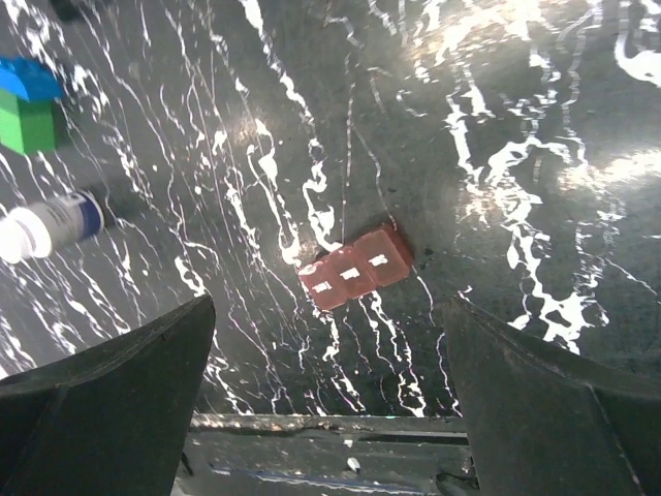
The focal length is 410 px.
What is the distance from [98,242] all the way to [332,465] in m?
0.362

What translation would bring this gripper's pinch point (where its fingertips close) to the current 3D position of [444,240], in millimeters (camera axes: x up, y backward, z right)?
(28, -140, 83)

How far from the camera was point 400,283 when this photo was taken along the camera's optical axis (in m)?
0.319

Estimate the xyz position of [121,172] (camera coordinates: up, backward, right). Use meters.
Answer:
(0.077, -0.388, -0.202)

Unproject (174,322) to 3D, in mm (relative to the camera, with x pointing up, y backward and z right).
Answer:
(-20, -114, -44)

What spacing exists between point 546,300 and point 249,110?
25.6 cm

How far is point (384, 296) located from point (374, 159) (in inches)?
4.35

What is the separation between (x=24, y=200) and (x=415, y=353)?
47.3cm

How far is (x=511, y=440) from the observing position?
0.304 ft

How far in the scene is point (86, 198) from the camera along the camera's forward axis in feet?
1.350

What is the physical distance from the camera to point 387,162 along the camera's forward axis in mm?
282

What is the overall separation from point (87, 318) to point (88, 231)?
16.7 centimetres

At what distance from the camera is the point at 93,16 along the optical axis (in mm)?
328

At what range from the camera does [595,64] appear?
0.215 m

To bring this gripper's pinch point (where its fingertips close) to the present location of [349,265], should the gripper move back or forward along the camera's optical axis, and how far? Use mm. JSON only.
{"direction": "forward", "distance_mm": 153}

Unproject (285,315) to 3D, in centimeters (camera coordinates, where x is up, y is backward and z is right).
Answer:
(-6.0, -38.1, -4.3)

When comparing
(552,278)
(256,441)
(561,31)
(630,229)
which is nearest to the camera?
(561,31)

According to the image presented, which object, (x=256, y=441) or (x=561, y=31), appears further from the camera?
(x=256, y=441)

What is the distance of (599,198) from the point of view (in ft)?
0.789

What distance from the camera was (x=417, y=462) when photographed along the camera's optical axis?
0.399 m

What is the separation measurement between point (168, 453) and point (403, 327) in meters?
0.248

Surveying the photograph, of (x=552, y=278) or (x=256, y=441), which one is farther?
(x=256, y=441)

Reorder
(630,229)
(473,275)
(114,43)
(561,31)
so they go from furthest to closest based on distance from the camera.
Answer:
(114,43)
(473,275)
(630,229)
(561,31)

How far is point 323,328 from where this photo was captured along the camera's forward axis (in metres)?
0.369

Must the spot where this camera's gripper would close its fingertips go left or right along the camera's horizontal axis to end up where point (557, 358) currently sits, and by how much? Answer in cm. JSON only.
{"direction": "right", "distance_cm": 5.1}

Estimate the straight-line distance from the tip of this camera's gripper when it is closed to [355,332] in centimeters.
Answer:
21.4

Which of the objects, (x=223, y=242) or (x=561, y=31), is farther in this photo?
(x=223, y=242)
